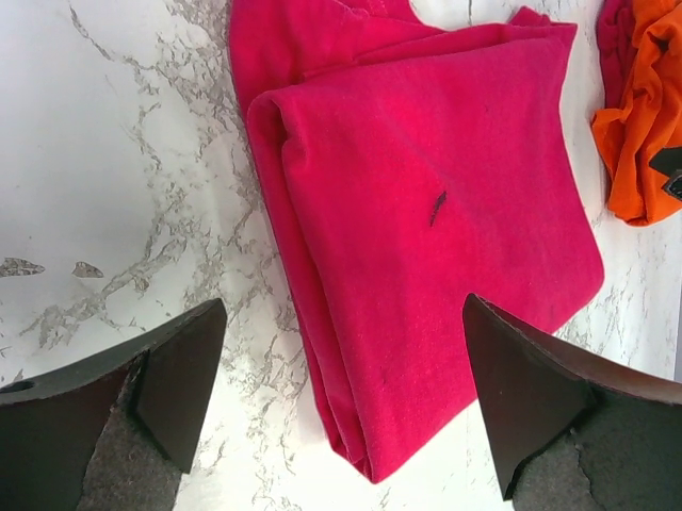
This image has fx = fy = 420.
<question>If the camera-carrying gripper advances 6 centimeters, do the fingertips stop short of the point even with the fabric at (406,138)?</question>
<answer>Yes</answer>
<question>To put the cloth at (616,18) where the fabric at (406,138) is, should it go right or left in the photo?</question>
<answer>Left</answer>
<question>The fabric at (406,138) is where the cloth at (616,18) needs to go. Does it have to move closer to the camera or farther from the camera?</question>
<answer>Closer</answer>
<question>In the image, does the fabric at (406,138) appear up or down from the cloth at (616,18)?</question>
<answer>Down</answer>
